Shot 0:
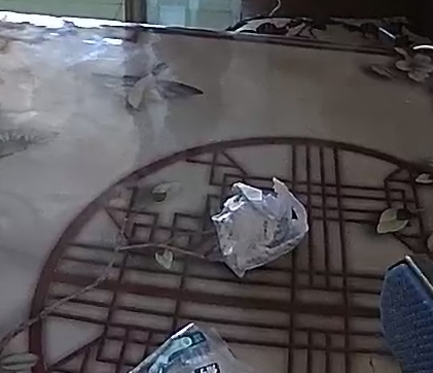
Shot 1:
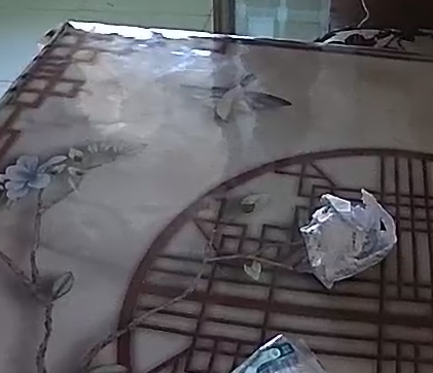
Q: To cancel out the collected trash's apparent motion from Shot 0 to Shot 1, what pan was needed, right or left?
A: Right
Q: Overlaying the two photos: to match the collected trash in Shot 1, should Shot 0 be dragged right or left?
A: Right
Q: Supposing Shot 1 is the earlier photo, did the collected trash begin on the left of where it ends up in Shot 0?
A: No
